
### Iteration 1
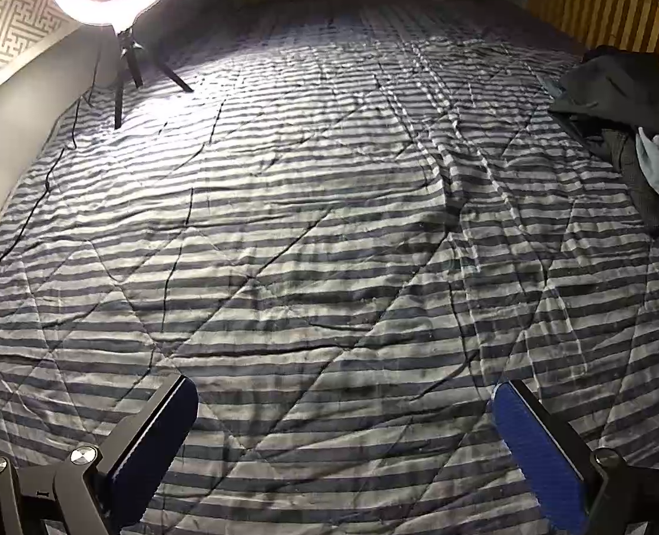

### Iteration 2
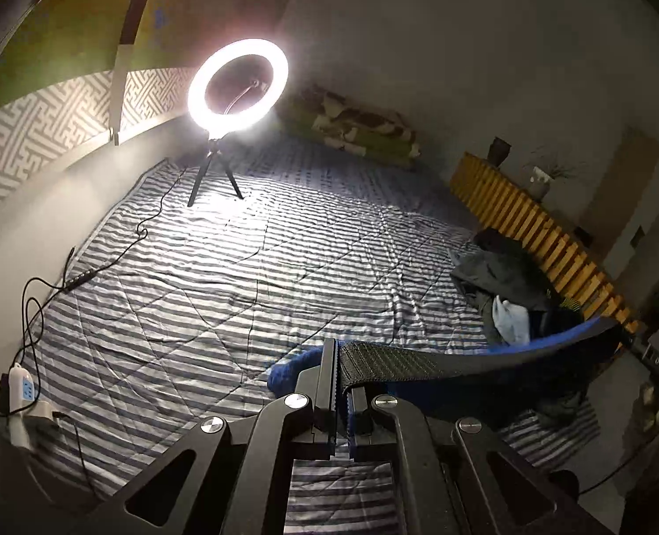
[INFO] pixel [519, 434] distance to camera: 380 millimetres.
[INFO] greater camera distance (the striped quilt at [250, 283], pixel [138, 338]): The striped quilt at [250, 283].
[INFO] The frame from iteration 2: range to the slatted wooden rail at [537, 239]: 906 millimetres.
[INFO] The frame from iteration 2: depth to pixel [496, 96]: 1644 millimetres.
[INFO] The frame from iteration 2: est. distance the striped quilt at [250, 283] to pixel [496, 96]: 2422 millimetres.
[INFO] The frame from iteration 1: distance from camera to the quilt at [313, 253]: 335 millimetres.
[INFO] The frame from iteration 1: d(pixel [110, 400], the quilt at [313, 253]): 229 millimetres.
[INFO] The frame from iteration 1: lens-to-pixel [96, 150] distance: 513 millimetres.
